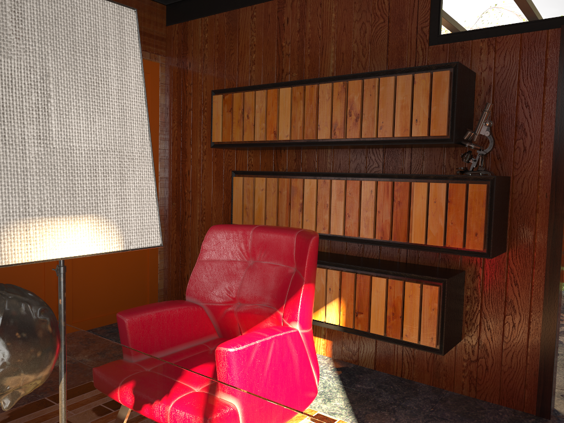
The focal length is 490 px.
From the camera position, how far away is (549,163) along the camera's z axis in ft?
7.84

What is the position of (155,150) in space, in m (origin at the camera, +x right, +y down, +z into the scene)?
(-1.04, -0.50, 4.01)

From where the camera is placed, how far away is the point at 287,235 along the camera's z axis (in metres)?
2.05

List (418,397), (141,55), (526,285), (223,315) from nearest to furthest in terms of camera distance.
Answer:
(141,55) → (223,315) → (526,285) → (418,397)

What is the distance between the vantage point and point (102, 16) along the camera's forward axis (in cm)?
52

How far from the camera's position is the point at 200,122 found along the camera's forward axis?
3.82 metres

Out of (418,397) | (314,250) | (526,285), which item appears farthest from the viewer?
(418,397)

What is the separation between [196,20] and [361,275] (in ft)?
7.90

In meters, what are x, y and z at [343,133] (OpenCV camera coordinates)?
(0.34, -0.43, 2.70)

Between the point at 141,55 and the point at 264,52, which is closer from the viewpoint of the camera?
the point at 141,55

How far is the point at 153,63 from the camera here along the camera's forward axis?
12.9 ft

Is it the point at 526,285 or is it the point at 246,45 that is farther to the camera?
the point at 246,45

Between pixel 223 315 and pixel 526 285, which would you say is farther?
pixel 526 285

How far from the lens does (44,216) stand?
1.54ft

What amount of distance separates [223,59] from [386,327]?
7.44 feet

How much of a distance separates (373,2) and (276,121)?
907 mm

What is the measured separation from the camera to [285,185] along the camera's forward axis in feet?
9.71

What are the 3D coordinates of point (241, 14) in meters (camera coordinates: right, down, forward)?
(-0.29, -1.42, 3.52)

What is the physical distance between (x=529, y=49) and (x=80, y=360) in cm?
241

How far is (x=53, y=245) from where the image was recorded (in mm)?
477

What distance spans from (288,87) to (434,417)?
1.98 m

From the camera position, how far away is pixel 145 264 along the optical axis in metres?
4.02

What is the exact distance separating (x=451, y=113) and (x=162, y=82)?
8.26ft
